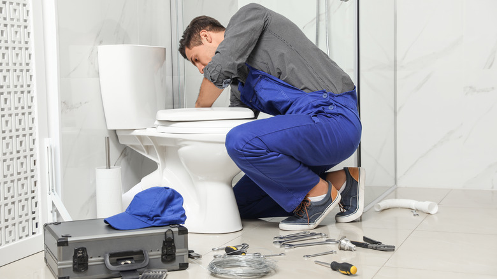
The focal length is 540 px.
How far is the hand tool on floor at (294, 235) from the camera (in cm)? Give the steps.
Opposite edges: (273, 239), (310, 232)
Actual size ≈ 12.7 cm
Size in the image = √((310 − 273)² + (239 − 232)²) = 38 px
Distance from the camera = focal length × actual size ÷ size in the image = 540 × 12.7 ÷ 38 = 180.5 cm
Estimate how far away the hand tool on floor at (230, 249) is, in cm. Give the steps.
Opposite edges: (212, 250), (248, 245)
Actual size ≈ 11.0 cm
Size in the image = √((248 − 212)² + (250 − 245)²) = 36 px
Distance from the camera = focal length × actual size ÷ size in the image = 540 × 11.0 ÷ 36 = 165.0 cm
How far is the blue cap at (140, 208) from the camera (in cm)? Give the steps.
Opposite edges: (103, 219), (185, 210)
Actual size ≈ 23.7 cm
Size in the image = √((185 − 103)² + (219 − 210)²) = 82 px
Distance from the camera = focal length × actual size ÷ size in the image = 540 × 23.7 ÷ 82 = 156.1 cm
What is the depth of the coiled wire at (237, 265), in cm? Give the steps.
Opposite edges: (207, 266), (276, 266)
Actual size ≈ 18.7 cm
Size in the image = 276 − 207 = 69 px
Distance from the camera = focal length × actual size ÷ size in the image = 540 × 18.7 ÷ 69 = 146.3 cm
